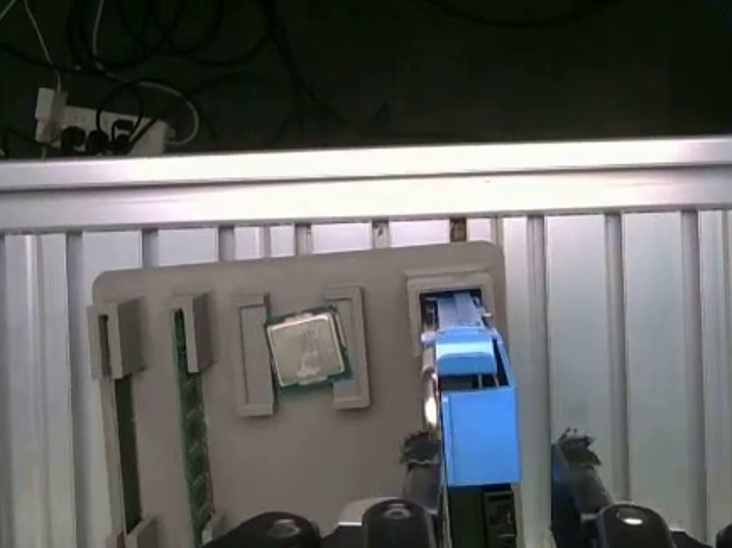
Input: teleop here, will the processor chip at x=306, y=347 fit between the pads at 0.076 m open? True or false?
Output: True.
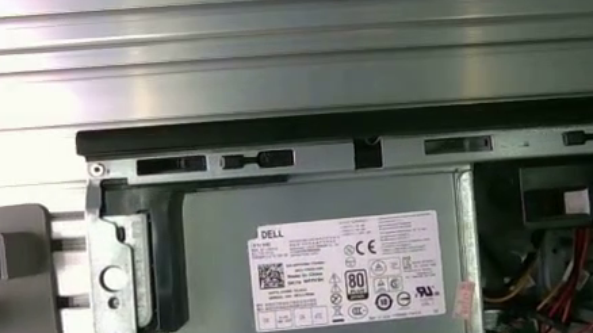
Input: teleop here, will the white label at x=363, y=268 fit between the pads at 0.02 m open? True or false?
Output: False.
